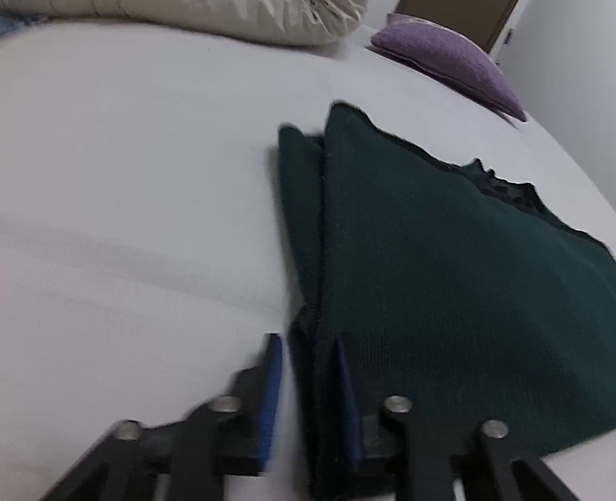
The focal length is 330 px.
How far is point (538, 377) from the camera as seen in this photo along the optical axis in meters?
0.139

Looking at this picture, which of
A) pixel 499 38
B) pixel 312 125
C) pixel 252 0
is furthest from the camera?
pixel 499 38

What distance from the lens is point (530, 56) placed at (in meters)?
1.698

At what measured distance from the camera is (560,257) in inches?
9.63

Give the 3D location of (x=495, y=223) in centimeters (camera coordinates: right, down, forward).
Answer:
(14.8, -2.2, 22.7)

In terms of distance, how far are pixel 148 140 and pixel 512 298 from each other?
10.39 inches

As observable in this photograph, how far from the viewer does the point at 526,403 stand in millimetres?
130

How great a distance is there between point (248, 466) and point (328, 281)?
0.093 m

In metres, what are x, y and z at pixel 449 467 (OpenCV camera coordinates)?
(0.029, 0.045, 0.052)

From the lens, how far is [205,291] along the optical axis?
0.469 feet

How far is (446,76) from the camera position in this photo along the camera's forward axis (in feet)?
2.178

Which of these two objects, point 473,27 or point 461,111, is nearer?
point 461,111

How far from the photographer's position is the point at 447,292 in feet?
0.530

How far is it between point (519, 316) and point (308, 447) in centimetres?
14.1

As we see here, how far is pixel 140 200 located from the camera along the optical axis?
164 mm

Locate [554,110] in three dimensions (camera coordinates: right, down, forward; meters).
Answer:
(1.579, -0.908, 1.505)

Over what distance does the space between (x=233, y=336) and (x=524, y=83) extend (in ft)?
8.643

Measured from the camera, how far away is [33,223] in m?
0.130

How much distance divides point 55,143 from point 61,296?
13.4 cm

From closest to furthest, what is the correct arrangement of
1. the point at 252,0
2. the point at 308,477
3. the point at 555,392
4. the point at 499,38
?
the point at 308,477, the point at 555,392, the point at 252,0, the point at 499,38

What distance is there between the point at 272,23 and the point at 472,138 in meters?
0.355

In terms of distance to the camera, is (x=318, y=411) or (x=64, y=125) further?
(x=64, y=125)
